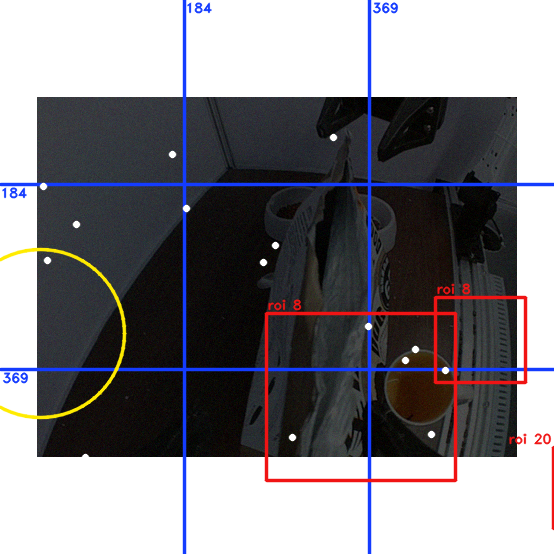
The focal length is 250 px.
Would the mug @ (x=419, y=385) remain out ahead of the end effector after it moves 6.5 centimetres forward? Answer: yes
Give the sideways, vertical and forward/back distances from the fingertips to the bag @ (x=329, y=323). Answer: right 1.5 centimetres, then up 3.9 centimetres, then forward 1.1 centimetres
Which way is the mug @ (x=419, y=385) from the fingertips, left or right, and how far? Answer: right 19.3 centimetres
